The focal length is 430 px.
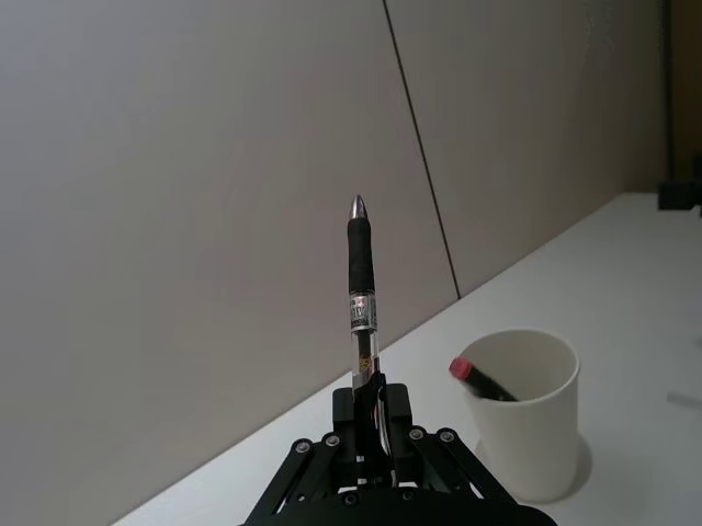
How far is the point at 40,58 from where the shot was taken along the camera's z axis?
34.8cm

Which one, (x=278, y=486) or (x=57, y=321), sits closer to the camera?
(x=278, y=486)

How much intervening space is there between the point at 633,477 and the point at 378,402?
281 millimetres

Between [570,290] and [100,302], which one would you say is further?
[570,290]

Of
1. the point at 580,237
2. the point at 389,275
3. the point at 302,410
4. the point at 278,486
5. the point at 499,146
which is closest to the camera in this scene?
the point at 278,486

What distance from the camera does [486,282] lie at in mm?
652

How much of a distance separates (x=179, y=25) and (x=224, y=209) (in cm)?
17.5

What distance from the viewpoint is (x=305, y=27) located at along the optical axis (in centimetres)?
45.6

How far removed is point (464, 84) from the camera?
57.4cm

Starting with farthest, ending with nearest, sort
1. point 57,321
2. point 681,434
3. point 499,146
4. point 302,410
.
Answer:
point 499,146 > point 302,410 > point 57,321 > point 681,434

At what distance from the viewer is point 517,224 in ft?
2.190

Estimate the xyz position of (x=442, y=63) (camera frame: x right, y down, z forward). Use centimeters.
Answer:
(11.5, -24.8, 55.0)

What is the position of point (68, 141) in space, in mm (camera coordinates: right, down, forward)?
(-243, -98, 366)

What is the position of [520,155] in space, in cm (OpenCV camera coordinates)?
(25.1, -15.2, 64.6)

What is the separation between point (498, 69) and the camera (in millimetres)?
598

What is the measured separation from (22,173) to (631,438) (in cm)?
54.6

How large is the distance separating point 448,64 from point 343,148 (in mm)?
190

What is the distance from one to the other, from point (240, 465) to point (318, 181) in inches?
12.45

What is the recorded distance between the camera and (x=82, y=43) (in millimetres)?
361

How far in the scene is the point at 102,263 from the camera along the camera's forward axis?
39.2 centimetres

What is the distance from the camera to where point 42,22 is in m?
0.345

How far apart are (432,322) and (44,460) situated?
44.9 centimetres

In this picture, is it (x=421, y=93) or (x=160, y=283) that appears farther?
(x=421, y=93)
